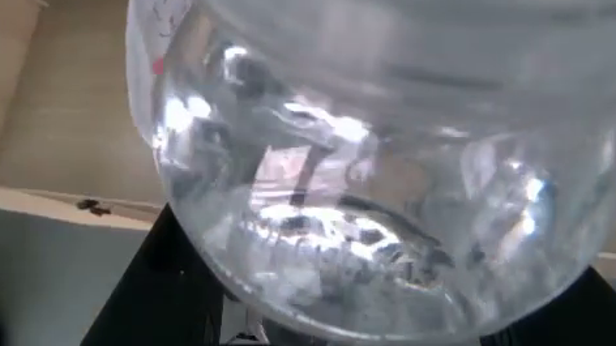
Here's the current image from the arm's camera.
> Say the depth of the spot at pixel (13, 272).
Looks like 1.497 metres.
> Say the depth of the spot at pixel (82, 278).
Looks like 1.408 metres.
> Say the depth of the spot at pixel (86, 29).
Looks like 0.700 metres.
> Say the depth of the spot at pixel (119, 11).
Looks like 0.680 metres.
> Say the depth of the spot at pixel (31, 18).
Looks like 0.708 metres.
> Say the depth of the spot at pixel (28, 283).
Looks like 1.463 metres.
